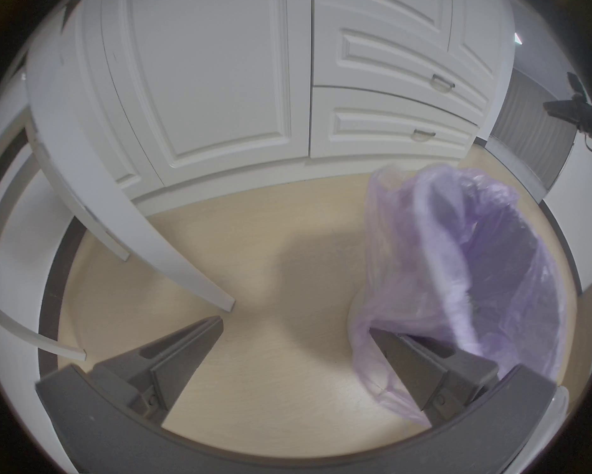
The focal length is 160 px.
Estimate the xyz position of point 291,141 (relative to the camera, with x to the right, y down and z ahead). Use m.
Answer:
(-0.010, -0.235, 0.371)

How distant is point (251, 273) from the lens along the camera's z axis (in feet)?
1.047

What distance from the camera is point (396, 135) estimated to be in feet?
1.309

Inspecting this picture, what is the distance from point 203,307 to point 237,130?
0.380 metres

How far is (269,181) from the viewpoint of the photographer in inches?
18.17

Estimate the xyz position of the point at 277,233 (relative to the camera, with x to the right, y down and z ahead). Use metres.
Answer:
(-0.044, -0.009, 0.376)

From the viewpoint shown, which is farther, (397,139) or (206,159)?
(397,139)

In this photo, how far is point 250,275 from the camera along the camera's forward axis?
31.6cm

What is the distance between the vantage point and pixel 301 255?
1.121 feet

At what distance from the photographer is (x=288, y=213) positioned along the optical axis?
411 millimetres

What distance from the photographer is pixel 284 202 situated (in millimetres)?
436

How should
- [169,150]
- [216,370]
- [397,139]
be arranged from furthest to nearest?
[397,139]
[169,150]
[216,370]

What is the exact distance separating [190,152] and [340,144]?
38.3 centimetres

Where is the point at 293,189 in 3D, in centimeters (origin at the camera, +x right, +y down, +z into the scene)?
(-0.8, -13.9, 46.8)

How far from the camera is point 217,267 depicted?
0.326 meters

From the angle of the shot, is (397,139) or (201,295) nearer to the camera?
(201,295)

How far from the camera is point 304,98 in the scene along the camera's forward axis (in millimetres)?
289

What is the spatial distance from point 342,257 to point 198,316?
0.312m

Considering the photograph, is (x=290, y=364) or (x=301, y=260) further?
(x=301, y=260)

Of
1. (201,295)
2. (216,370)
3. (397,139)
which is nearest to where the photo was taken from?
(201,295)

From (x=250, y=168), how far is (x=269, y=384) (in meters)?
0.474

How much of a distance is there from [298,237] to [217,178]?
275mm

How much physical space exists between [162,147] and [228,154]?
6.36 inches
